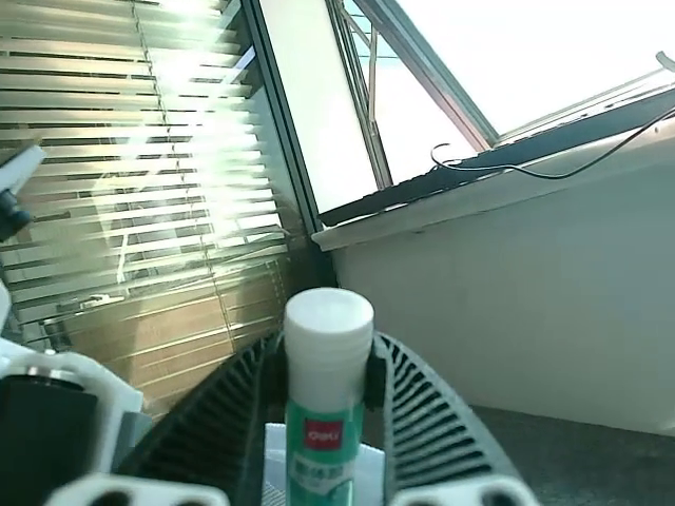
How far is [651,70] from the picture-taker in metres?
0.781

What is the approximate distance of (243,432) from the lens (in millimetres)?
89

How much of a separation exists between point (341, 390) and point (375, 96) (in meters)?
0.846

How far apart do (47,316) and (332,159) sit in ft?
1.555

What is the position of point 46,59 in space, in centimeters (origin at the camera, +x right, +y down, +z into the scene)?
(-39.1, -25.1, 61.4)

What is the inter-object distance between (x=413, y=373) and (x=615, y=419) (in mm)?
449

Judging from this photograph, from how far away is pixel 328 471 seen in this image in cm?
12.3

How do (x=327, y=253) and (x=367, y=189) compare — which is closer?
(x=327, y=253)

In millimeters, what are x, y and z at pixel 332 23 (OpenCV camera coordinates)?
(-30, -412, 854)

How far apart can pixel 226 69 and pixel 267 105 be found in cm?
8.5

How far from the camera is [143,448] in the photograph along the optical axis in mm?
83

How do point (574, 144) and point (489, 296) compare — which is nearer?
point (574, 144)

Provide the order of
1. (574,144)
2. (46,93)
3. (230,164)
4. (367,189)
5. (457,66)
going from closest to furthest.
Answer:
(574,144) → (46,93) → (230,164) → (367,189) → (457,66)

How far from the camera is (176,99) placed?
0.711 m

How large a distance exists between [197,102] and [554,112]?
0.663 meters

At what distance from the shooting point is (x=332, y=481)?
12.5cm

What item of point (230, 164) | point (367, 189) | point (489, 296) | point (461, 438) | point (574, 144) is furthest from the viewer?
point (367, 189)

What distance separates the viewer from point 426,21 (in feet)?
2.957

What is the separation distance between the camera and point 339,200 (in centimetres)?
80.9

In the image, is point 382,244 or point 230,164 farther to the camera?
point 230,164

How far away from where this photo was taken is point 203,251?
2.322ft

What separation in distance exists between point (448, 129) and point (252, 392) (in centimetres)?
97.9

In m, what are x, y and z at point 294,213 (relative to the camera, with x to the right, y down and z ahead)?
(-0.090, -0.066, 0.778)
